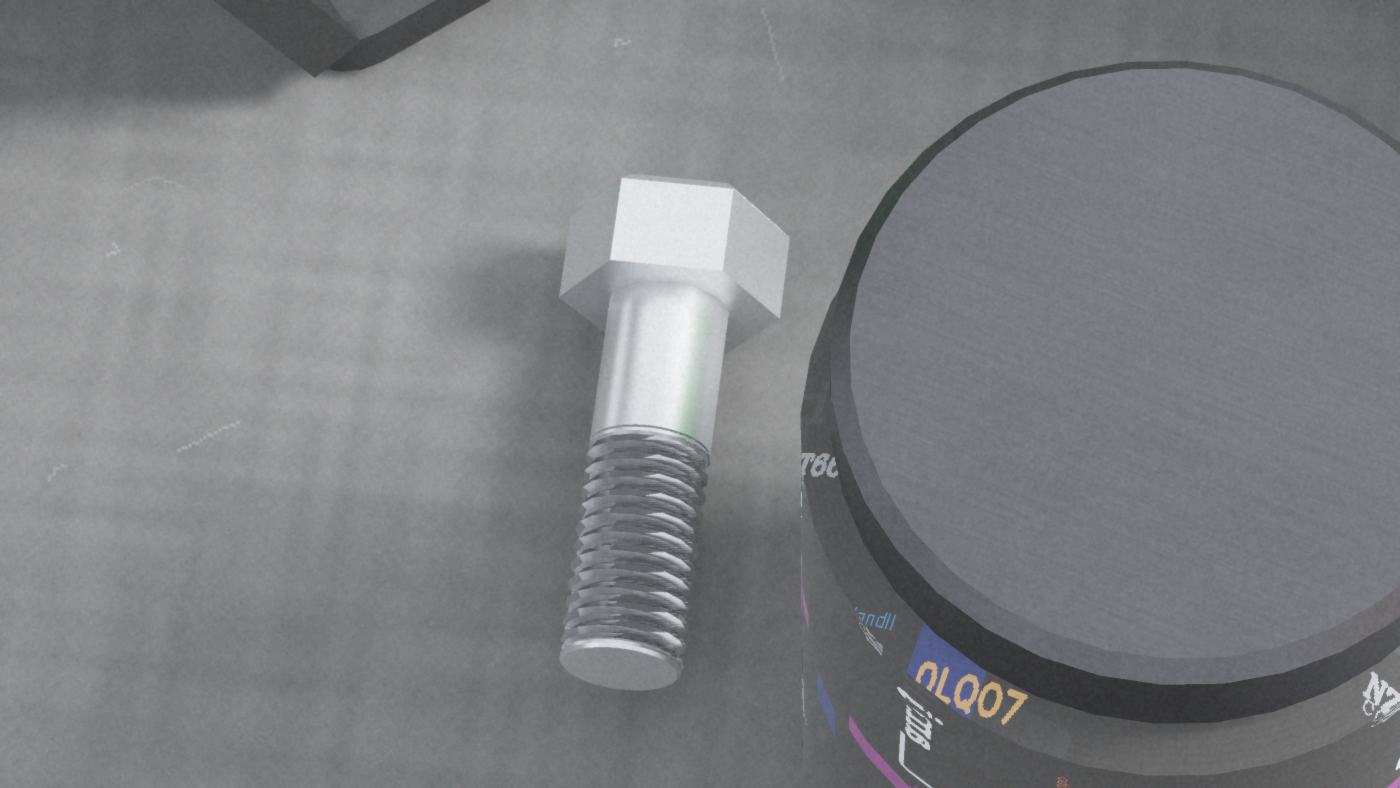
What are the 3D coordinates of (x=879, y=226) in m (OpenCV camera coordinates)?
(0.018, -0.017, 0.460)

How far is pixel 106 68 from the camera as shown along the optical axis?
609 mm

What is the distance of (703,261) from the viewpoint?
0.567 meters

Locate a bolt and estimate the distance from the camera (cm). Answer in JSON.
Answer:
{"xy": [655, 405], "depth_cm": 56.4}

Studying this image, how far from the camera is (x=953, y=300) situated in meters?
0.456

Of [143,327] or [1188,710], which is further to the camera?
[143,327]

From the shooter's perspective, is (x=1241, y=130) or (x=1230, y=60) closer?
(x=1241, y=130)

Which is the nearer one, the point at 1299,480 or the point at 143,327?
the point at 1299,480

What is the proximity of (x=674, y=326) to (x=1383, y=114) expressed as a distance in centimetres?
10.5

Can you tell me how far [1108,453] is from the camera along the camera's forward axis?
0.448 meters

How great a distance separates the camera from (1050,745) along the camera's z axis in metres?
0.456

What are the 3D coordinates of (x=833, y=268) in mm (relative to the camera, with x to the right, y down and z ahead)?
(18, -17, 594)

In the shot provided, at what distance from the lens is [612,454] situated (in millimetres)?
563

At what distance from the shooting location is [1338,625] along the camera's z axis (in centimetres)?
44.0

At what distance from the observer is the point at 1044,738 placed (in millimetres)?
456

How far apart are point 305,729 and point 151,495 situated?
0.128 ft

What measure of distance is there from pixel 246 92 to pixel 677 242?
0.074m

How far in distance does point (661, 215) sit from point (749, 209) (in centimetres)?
1.2
